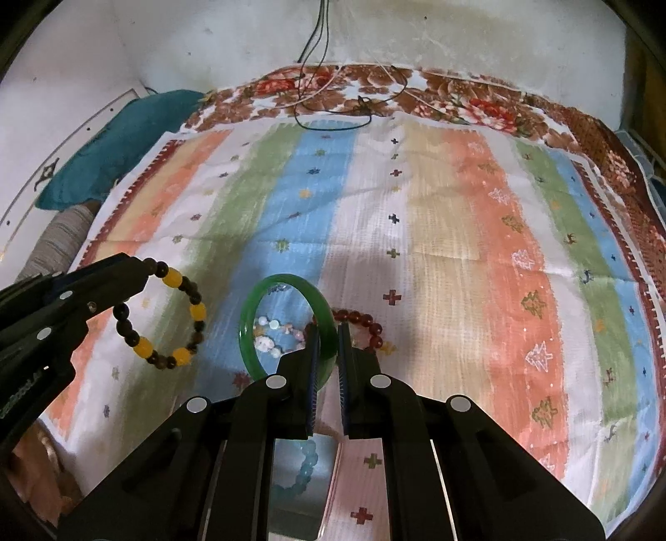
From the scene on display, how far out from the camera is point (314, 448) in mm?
193

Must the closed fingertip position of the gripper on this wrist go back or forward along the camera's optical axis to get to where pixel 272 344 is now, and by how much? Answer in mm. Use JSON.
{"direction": "forward", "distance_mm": 130}

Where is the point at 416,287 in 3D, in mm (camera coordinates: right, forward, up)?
(95, 276, -17)

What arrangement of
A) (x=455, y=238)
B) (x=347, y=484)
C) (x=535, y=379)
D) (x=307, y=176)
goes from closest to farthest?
(x=347, y=484) → (x=535, y=379) → (x=455, y=238) → (x=307, y=176)

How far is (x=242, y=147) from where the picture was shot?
20.10 inches

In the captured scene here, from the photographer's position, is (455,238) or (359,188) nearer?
(455,238)

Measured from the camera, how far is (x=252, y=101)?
660mm

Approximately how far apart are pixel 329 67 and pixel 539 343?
922 mm

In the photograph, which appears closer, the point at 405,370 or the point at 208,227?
the point at 405,370

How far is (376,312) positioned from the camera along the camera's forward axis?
26.6 centimetres

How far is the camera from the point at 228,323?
0.910ft

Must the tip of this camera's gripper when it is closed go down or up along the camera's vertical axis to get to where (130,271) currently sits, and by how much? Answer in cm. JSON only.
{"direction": "up", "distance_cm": 3.7}

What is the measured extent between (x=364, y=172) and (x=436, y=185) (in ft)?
0.400

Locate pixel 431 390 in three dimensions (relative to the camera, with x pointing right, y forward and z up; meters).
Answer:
(0.095, 0.213, -0.112)

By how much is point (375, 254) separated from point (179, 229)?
0.328 meters

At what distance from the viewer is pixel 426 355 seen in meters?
0.233

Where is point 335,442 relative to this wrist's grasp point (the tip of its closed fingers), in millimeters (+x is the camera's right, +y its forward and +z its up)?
(2, 67, -118)

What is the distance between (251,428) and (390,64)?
3.013 ft

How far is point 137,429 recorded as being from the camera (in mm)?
194

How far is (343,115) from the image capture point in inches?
21.91

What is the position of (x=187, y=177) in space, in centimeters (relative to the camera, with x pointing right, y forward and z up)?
(-32.1, 47.8, 21.1)

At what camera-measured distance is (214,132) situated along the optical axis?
1.954ft

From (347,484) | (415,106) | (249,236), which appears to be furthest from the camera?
(415,106)

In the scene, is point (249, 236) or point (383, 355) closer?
point (383, 355)

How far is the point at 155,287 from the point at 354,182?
351 mm

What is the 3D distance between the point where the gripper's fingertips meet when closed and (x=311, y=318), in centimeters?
14.5

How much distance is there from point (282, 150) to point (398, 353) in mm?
440
